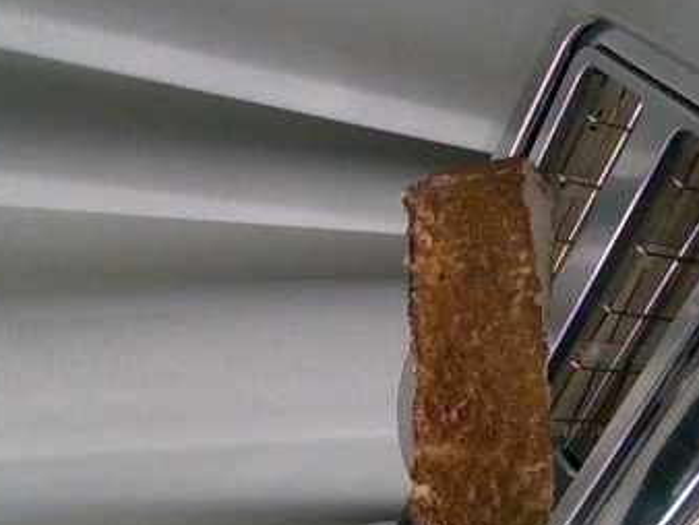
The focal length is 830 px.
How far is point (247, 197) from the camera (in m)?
0.367
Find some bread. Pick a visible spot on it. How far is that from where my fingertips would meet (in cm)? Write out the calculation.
Where the fingertips would meet: at (434, 500), depth ≈ 10.0 cm
Bread: at (480, 222), depth ≈ 8.8 cm
Forward = object depth − fingertip depth = 8.8 − 10.0 = -1.2 cm
Right of the fingertips ≈ 0.4 cm
Down from the fingertips ≈ -3.3 cm
Total distance = √(forward² + right² + down²) = √((-1.2)² + 0.4² + (-3.3)²) = 3.5 cm
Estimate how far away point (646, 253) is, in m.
0.257
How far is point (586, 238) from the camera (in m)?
0.280
